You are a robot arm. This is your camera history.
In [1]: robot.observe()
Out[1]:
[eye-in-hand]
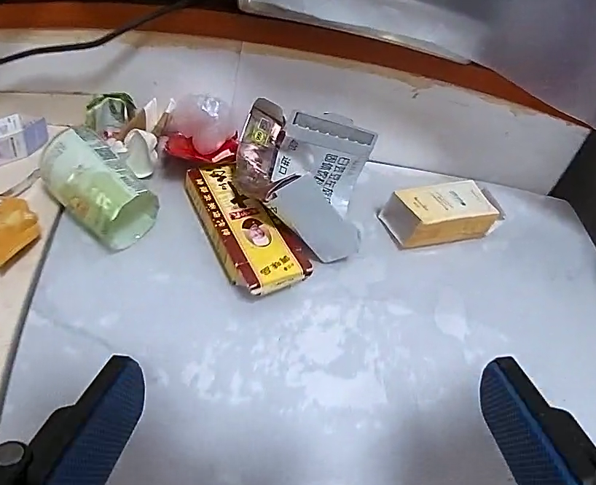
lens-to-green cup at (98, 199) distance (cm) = 32.1
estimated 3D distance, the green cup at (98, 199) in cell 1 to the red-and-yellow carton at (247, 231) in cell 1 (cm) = 12.2
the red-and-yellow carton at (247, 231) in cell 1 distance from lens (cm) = 36.3
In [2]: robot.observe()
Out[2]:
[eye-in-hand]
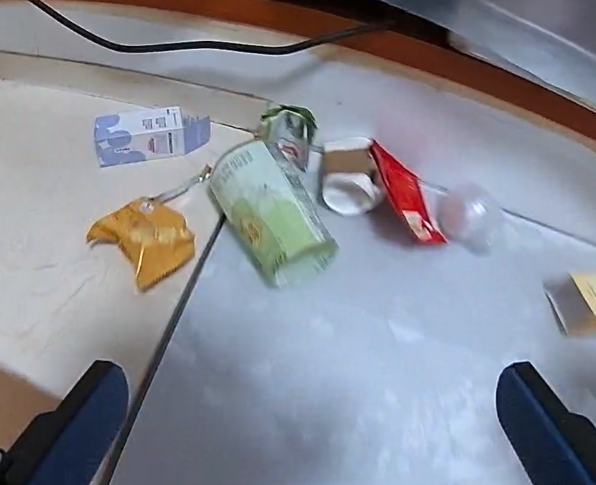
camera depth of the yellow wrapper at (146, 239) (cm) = 30.4
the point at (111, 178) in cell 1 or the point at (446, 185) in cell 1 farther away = point at (446, 185) in cell 1
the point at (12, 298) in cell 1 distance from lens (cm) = 29.9
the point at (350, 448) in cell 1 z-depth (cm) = 28.7
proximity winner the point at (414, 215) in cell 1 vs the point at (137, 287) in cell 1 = point at (137, 287) in cell 1
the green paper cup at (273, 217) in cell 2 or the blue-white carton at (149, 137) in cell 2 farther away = blue-white carton
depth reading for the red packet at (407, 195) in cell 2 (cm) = 39.0
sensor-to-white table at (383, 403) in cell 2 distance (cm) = 29.9
